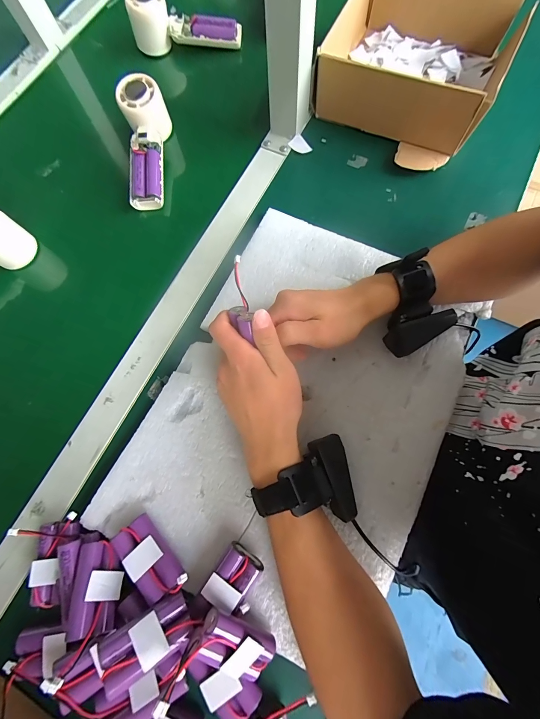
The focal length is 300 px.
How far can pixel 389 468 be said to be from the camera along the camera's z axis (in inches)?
11.43

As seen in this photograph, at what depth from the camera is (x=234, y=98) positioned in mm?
536

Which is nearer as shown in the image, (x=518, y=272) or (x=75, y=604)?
(x=75, y=604)

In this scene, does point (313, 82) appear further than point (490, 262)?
Yes

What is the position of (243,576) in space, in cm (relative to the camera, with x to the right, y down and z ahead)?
(-2.3, 18.7, 25.5)

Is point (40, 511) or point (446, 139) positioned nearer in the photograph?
point (40, 511)

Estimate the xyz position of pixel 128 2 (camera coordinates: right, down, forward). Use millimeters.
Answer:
(-203, -512, 425)

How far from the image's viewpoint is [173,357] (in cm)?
33.9

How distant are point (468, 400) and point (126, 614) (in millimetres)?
392

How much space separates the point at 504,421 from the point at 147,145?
0.512m

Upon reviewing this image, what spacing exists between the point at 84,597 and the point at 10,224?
414 mm

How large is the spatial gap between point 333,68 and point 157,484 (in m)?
0.509

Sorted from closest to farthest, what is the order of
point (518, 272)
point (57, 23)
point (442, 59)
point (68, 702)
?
point (68, 702) → point (518, 272) → point (442, 59) → point (57, 23)

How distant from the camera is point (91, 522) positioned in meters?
0.284

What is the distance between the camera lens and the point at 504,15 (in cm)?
39.9

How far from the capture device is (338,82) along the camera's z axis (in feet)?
1.195

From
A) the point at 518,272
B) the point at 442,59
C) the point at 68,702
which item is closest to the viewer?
the point at 68,702

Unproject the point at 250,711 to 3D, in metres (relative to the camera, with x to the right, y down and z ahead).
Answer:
(-0.016, 0.287, 0.242)

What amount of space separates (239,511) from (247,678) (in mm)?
124

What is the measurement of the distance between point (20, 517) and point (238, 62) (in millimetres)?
694

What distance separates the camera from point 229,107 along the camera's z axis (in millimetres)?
554

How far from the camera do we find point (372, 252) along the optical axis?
0.348 meters

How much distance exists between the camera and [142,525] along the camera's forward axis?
27.1 centimetres
